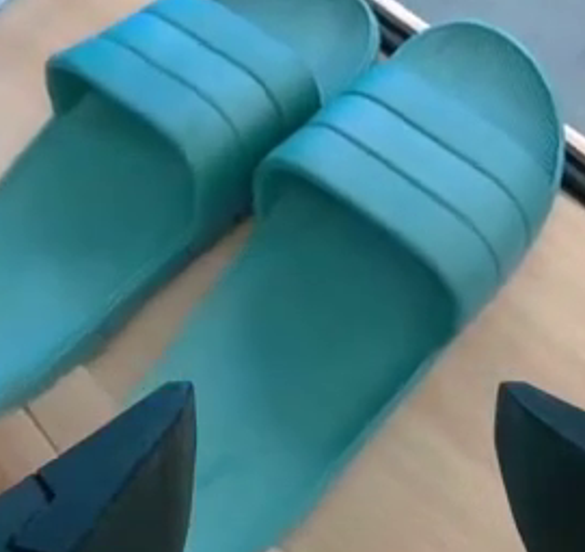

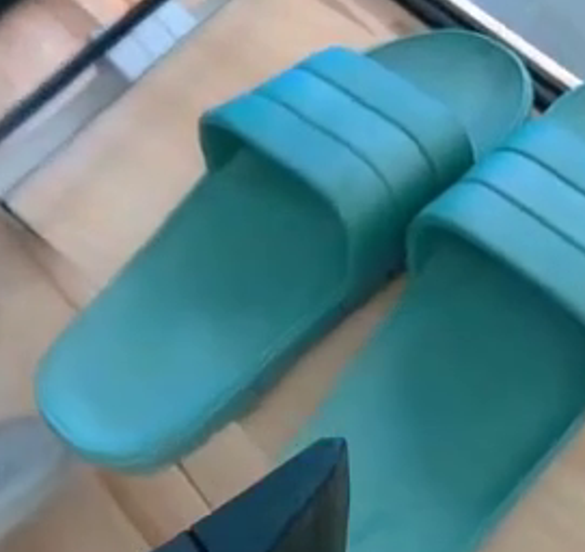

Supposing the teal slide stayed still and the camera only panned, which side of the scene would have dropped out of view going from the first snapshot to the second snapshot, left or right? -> right
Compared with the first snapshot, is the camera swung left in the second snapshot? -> yes
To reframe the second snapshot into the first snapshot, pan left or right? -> right
